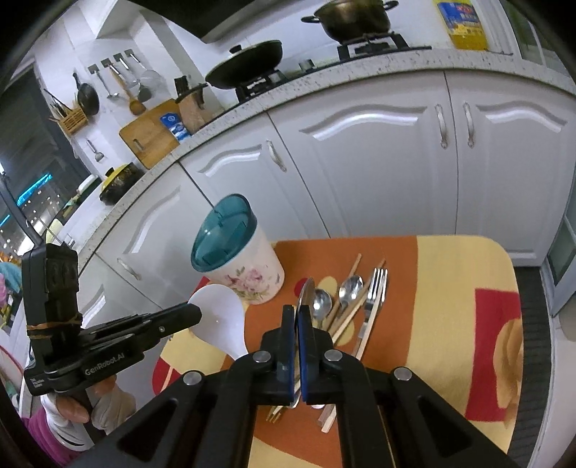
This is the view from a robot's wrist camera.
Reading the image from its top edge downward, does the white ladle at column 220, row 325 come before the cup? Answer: no
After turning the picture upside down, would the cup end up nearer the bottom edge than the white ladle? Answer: yes
